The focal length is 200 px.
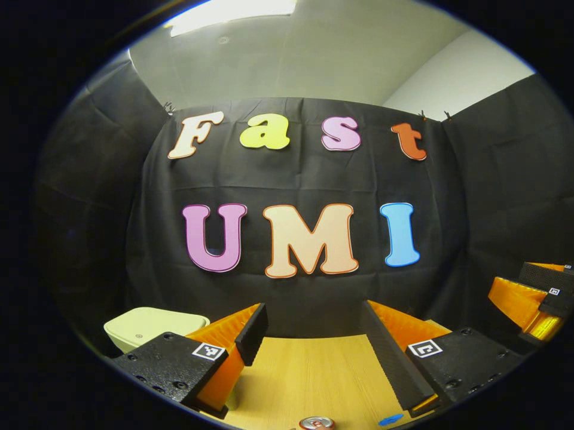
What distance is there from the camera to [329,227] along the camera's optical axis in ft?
2.34

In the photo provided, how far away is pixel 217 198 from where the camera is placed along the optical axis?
2.501 feet

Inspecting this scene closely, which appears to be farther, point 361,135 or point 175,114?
point 175,114

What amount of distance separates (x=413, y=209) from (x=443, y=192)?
210 millimetres

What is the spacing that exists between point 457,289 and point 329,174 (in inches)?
32.03

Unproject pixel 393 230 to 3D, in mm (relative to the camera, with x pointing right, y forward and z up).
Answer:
(430, 685, -70)

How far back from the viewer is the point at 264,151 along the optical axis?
0.80 metres

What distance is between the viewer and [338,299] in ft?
2.17

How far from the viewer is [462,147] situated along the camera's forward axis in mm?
648

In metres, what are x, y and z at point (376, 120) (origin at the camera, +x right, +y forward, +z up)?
(0.444, 0.805, 0.567)

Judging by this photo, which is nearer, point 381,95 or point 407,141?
point 407,141

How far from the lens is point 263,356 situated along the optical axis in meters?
0.51

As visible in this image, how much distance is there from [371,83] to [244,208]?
2133mm

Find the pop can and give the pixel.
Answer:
(316, 423)

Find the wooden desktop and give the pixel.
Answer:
(315, 375)

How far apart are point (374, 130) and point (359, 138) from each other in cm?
11.2

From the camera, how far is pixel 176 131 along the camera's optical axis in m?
0.85

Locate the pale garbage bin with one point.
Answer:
[150,326]

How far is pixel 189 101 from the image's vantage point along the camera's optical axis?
1848mm

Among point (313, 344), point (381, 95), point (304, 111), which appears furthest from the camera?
point (381, 95)
